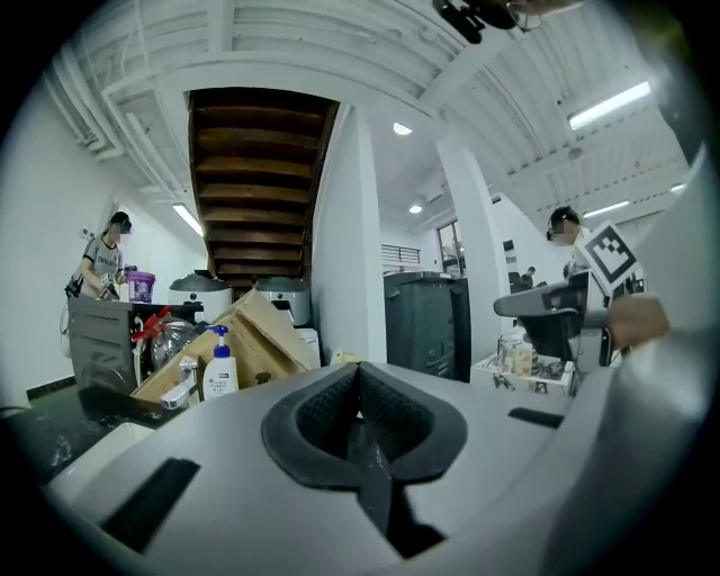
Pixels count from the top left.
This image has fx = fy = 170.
(1) Give the depth of the point at (449, 286) relative to the camera. Use meters.
Solution: ~1.14 m
(2) How much is the distance from the point at (285, 172) to the point at (441, 217) in meters?
Solution: ~6.17 m
(3) Quick one: depth of the point at (350, 314) in meters?
Solution: ~0.97 m
(4) How far does the point at (441, 217) lie from the point of view of this shot in meters?
Solution: ~5.91 m
(5) camera to the point at (285, 172) distance pls
Use meters.
Solution: ~1.36 m
(6) I'd like the distance from the camera to the point at (262, 264). Use meters.
Solution: ~2.17 m
